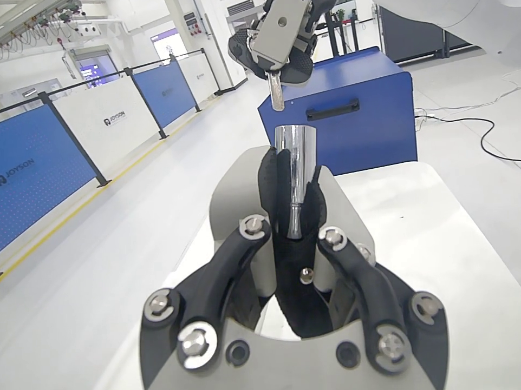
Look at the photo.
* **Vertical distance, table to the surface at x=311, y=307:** 269mm
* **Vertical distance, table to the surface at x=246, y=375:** 307mm
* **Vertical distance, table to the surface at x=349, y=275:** 303mm
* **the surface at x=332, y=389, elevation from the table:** 301mm
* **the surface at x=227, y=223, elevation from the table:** 318mm
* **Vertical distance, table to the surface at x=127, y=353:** 45mm
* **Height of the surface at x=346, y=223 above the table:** 302mm
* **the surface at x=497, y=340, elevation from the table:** 0mm
